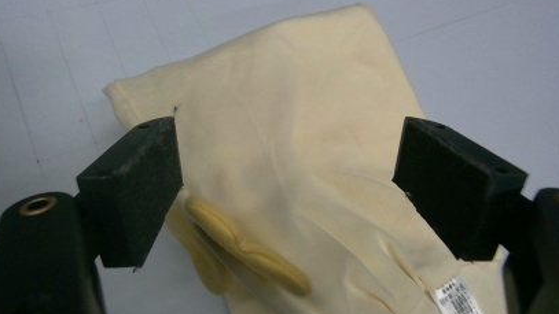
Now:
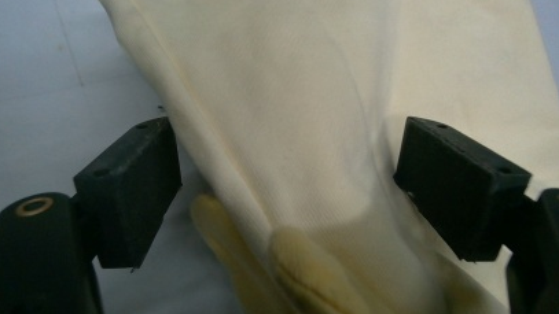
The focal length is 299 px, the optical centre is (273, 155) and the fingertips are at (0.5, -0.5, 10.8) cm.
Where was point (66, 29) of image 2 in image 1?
[85, 108]
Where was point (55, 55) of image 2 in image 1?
[78, 125]
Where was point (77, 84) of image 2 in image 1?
[92, 142]
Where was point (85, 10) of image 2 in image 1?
[96, 94]
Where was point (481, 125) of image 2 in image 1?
[366, 142]
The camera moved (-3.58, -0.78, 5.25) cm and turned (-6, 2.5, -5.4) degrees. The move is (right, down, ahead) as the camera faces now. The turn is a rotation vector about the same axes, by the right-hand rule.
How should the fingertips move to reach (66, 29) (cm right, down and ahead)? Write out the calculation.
In image 1: (85, 108)
Lens distortion: small
Without the rotation = (85, 108) rotated by (6, -2.5, 5.4) degrees = (68, 54)
Shift in y = 54 - 29 = 25 px
Pixels from centre = 54 - 155 = -101 px
Depth = (focal length × move down - pixels from centre × move ahead) / shift = (299 × (-0.78) - (-101) × 5.25) / 25 = (-233.22 - (-530.25)) / 25 = 297.03 / 25 = 11.9 cm
Right of the camera = (x - centre x) × depth / focal length = (66 - 273) × 11.9 / 299 = -8.2 cm
Down from the camera = (y - centre y) × depth / focal length = (29 - 155) × 11.9 / 299 = -5.0 cm
From the fingertips = (right, down, depth) - fingertips = (-8.2, -5.0, 11.9) - (0.5, -0.5, 10.8) = (-8.7, -4.5, 1.1) cm
Between the fingers? no
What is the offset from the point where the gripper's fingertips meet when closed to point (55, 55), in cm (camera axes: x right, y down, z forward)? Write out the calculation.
In image 1: (78, 125)
Lens distortion: small
Without the rotation = (78, 125) rotated by (6, -2.5, 5.4) degrees = (60, 72)
Shift in y = 72 - 55 = 17 px
Pixels from centre = 72 - 155 = -83 px
Depth = (focal length × move down - pixels from centre × move ahead) / shift = (299 × (-0.78) - (-83) × 5.25) / 17 = (-233.22 - (-435.75)) / 17 = 202.53 / 17 = 11.9 cm
Right of the camera = (x - centre x) × depth / focal length = (55 - 273) × 11.9 / 299 = -8.7 cm
Down from the camera = (y - centre y) × depth / focal length = (55 - 155) × 11.9 / 299 = -4.0 cm
From the fingertips = (right, down, depth) - fingertips = (-8.7, -4.0, 11.9) - (0.5, -0.5, 10.8) = (-9.2, -3.5, 1.1) cm
Between the fingers? no
